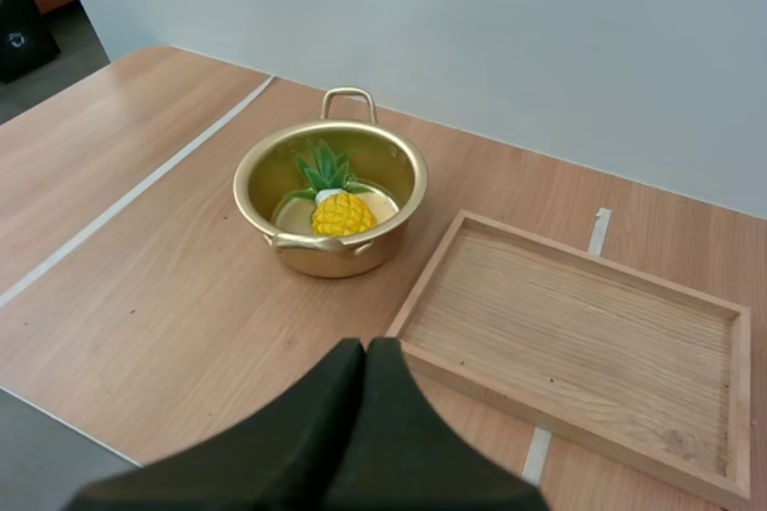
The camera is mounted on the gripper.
Measured end to end, the tray is approximately 26.0 cm.
From the pineapple at (340, 211) to the tray at (582, 348) it is 22.6 cm.
